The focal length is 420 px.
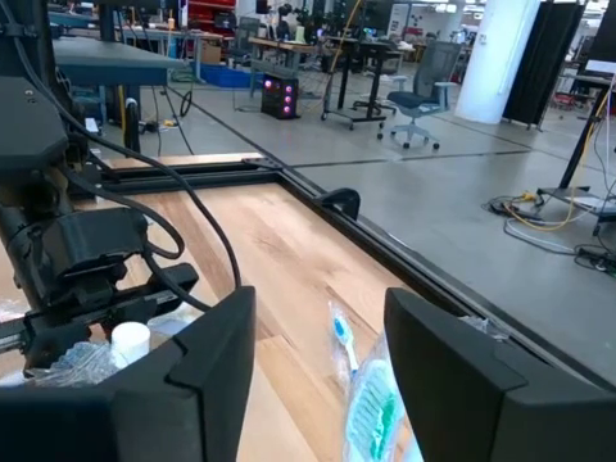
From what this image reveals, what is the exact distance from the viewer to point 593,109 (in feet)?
10.039

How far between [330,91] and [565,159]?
114.76 inches

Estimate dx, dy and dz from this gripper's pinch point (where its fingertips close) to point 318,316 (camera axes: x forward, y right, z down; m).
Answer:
(0.330, 0.007, 0.071)

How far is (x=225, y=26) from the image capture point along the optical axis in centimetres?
557.0

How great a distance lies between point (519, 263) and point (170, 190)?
7.808 ft

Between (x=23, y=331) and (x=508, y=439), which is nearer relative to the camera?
(x=508, y=439)

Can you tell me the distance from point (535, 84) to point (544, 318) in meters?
4.812

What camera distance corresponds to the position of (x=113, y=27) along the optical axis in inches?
52.89

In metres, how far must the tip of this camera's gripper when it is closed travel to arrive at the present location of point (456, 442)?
0.046

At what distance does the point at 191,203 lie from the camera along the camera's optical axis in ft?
2.111

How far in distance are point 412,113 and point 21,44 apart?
450.2 cm

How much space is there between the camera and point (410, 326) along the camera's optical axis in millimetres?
90

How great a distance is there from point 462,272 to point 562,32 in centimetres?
476.4

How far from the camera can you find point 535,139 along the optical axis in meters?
5.533

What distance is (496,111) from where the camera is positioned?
19.108ft

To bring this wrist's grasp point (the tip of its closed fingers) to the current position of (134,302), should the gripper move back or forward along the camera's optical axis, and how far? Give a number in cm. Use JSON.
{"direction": "forward", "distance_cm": 18.1}

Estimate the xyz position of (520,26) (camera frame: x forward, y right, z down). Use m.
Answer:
(5.340, 2.639, -2.552)

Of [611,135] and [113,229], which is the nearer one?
[113,229]

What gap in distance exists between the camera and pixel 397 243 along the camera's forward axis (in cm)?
255.5

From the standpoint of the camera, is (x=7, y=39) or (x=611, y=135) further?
(x=611, y=135)

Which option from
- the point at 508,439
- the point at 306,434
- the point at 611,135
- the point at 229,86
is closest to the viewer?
the point at 508,439

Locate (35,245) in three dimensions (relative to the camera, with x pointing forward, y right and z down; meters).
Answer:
(0.260, -0.178, 0.010)

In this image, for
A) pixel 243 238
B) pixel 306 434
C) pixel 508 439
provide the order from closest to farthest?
1. pixel 508 439
2. pixel 306 434
3. pixel 243 238

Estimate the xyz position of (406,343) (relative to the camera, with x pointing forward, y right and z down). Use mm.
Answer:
(92, 21, 24)

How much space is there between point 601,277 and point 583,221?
92.2 centimetres

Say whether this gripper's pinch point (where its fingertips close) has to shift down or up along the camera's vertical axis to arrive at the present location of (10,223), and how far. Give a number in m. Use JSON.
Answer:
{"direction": "up", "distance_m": 0.024}

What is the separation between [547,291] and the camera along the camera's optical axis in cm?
228.3
